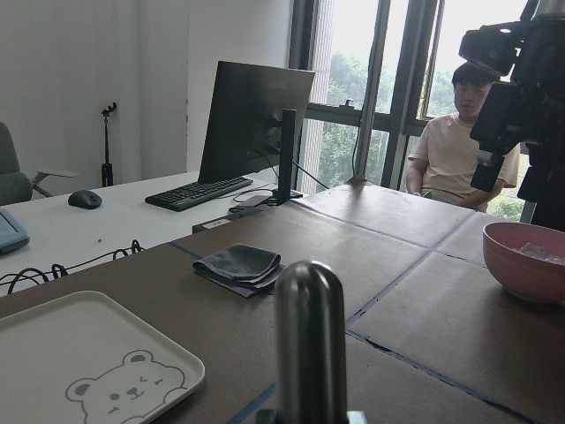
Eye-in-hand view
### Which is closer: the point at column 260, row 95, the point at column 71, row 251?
The point at column 71, row 251.

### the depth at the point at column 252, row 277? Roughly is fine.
68 cm.

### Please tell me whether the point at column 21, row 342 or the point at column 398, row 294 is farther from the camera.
The point at column 398, row 294.

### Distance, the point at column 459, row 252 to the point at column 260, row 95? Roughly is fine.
69 cm.

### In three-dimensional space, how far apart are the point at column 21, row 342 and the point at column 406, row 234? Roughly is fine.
79 cm.

